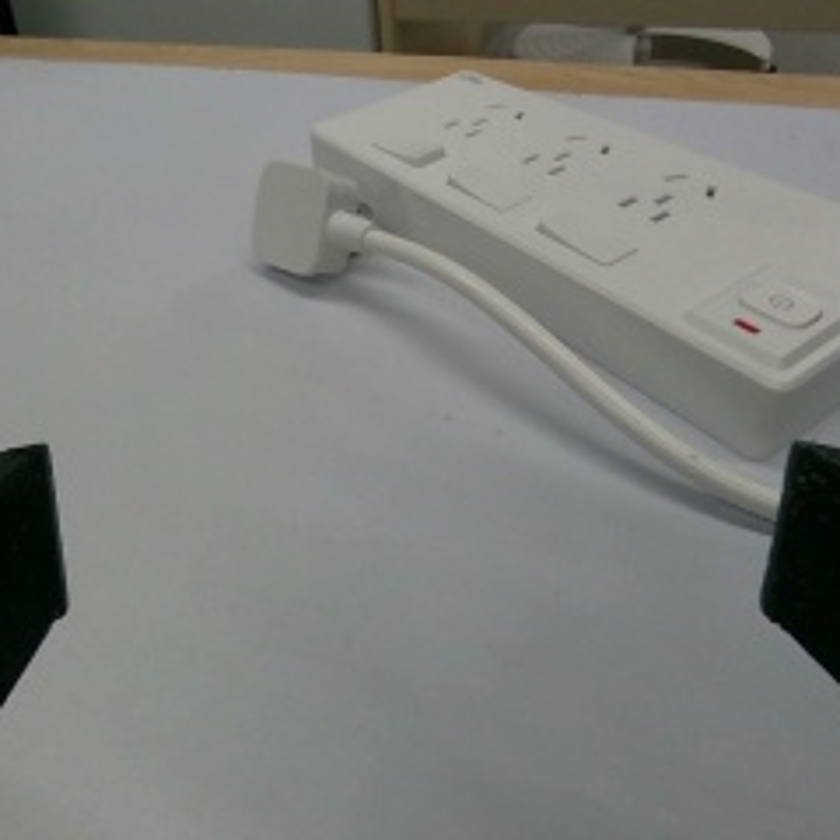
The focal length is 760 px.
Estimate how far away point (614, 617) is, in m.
0.165
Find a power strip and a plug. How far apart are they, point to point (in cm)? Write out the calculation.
Power strip: at (726, 288), depth ≈ 20.5 cm
Plug: at (302, 197), depth ≈ 25.6 cm
Difference across the image ≈ 12.4 cm
Depth difference = 25.6 − 20.5 = 5.1 cm
Distance = √(difference across the image² + depth difference²) = √(12.4² + 5.1²) = 13.4 cm
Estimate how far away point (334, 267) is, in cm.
26.4
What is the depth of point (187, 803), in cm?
14.5
